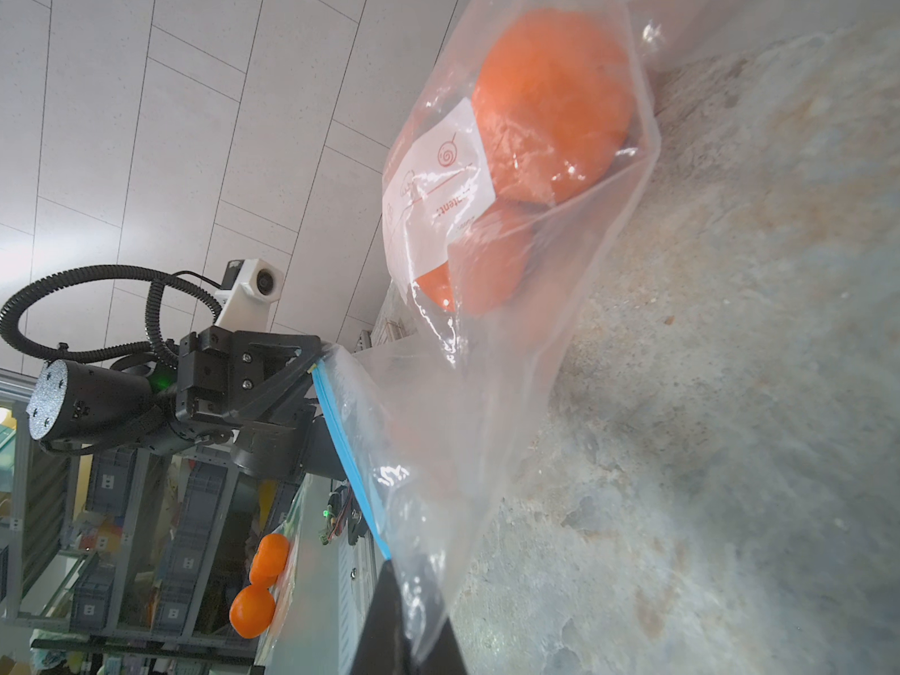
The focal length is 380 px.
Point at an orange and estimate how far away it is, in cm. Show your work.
Location: (554, 87)
Edges: (476, 118), (631, 93)
Size in the image = √((631 - 476)² + (118 - 93)²) = 157 px
Real size ≈ 7.1 cm
Depth = focal length × real size / size in the image = 380 × 7.1 / 157 = 17.2 cm
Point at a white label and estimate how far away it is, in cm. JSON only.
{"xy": [438, 194], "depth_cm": 20.2}
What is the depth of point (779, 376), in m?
0.110
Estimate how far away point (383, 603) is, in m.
0.076
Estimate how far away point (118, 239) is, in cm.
63.3
